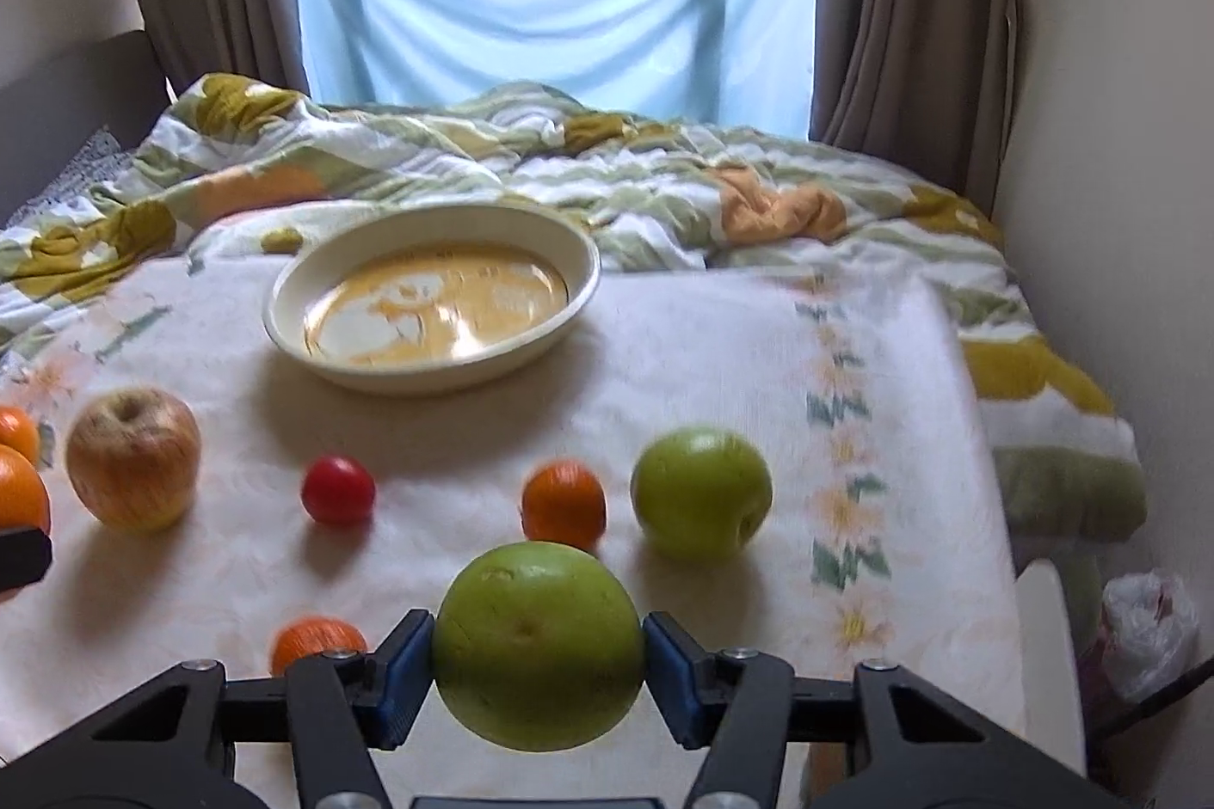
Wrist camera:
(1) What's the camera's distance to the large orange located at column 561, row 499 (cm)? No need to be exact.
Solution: 24 cm
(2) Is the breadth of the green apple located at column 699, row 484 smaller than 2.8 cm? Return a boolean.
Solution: false
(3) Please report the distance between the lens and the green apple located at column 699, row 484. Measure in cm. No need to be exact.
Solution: 22 cm
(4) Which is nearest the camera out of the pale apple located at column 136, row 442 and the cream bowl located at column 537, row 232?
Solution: the pale apple
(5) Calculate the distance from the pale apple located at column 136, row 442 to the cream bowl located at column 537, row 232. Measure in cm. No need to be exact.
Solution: 28 cm
